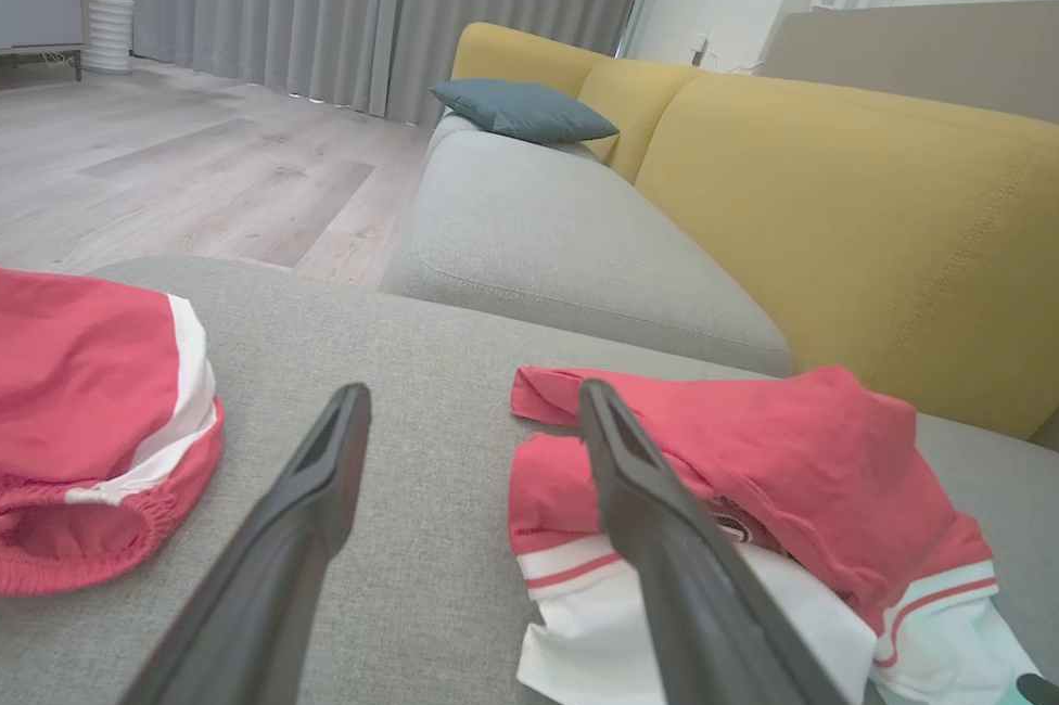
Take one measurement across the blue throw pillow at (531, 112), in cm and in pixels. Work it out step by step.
Actual span ~ 63.7 cm
Endpoints: (435, 86), (616, 136)
Span in the image = sqrt((616 - 435)**2 + (136 - 86)**2) = 188 px
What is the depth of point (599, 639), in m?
0.204
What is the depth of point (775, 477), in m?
0.210
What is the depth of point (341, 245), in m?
1.482
